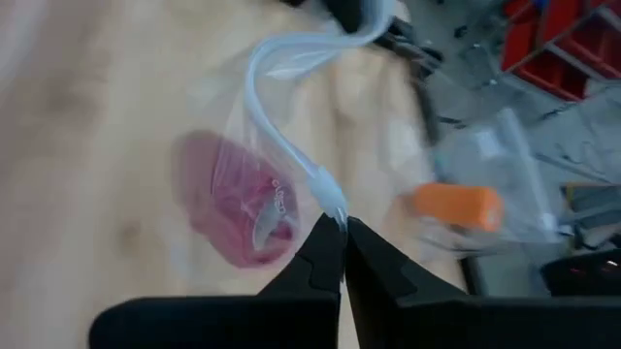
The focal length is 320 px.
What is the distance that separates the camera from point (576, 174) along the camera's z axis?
297.2cm

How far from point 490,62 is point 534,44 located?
35.4cm

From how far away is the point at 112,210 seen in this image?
0.255 metres

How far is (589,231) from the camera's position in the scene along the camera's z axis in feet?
7.970

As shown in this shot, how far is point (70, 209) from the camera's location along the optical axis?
24.2 centimetres

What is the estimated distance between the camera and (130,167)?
10.83 inches

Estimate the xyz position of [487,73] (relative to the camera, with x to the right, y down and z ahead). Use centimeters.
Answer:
(152.0, -88.7, 270.7)

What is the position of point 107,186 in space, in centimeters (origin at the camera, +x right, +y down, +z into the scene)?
(-17.1, 0.9, 26.0)

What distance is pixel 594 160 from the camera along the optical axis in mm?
3233

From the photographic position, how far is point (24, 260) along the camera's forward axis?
0.713 ft

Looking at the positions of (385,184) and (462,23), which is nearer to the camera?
(385,184)

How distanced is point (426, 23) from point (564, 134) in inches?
74.32

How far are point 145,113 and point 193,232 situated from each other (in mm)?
124

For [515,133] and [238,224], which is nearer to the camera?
[238,224]

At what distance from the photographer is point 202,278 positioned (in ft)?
0.884

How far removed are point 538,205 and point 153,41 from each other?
44.0 centimetres

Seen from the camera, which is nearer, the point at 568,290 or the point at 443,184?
the point at 443,184

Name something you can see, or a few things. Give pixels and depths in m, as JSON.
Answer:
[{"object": "roll", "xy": [238, 209], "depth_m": 0.307}]
